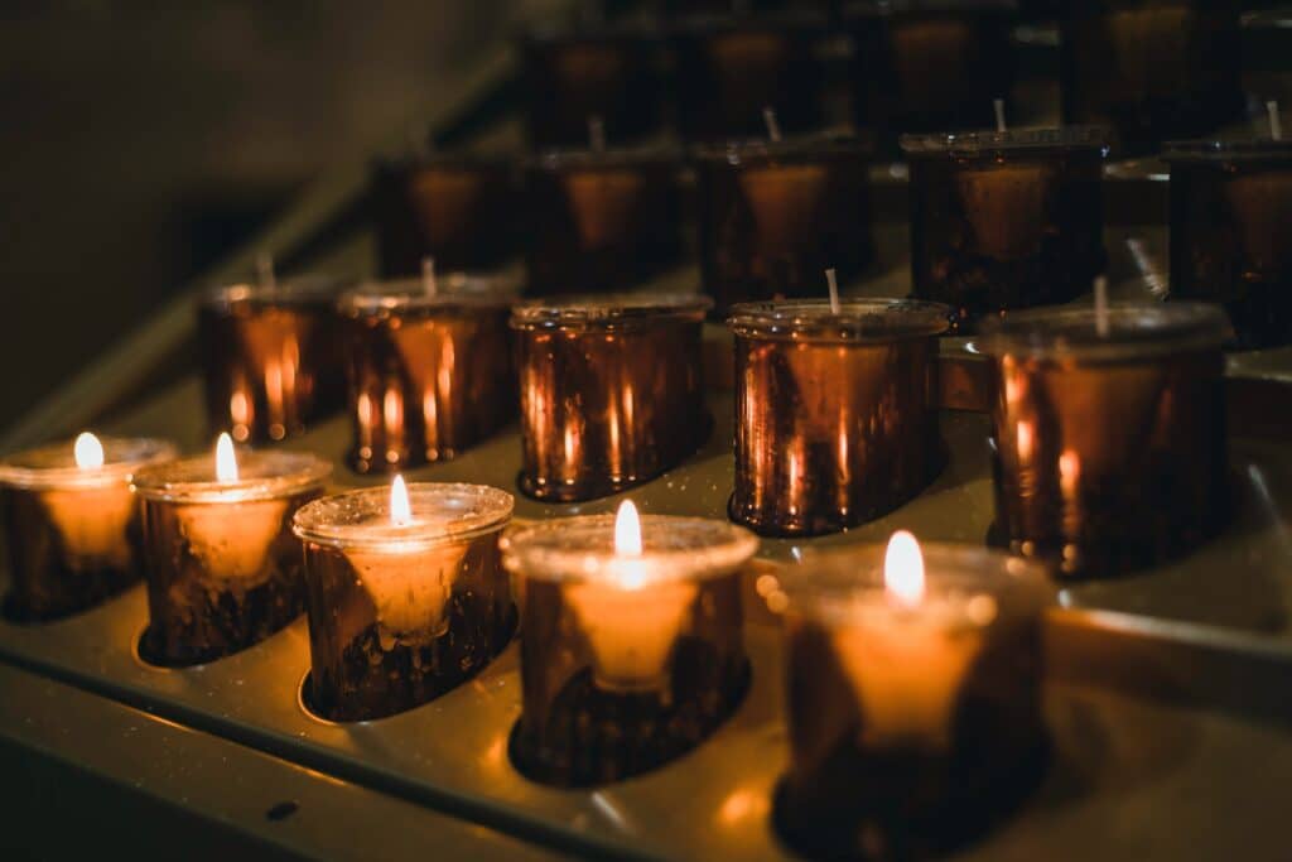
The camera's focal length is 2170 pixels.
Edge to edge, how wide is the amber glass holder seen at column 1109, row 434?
6.6 cm.
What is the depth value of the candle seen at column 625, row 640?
53.3 cm.
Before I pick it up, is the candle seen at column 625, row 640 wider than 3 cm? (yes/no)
Yes.
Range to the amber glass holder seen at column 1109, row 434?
52.0 cm.
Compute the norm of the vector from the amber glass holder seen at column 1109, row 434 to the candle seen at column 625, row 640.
12.7 cm.
